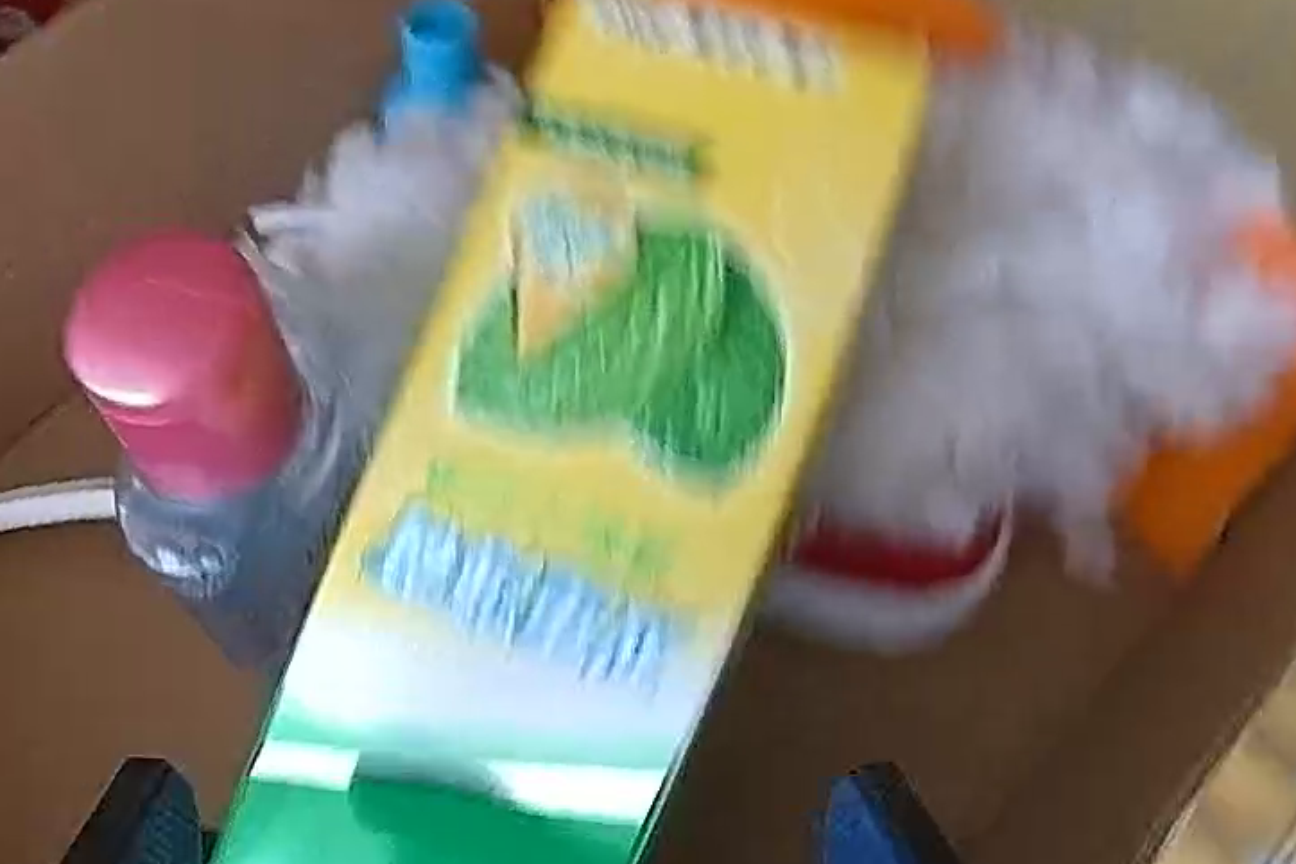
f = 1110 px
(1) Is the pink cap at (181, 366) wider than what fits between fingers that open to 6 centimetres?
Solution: No.
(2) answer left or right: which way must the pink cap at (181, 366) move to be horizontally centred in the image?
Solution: Right.
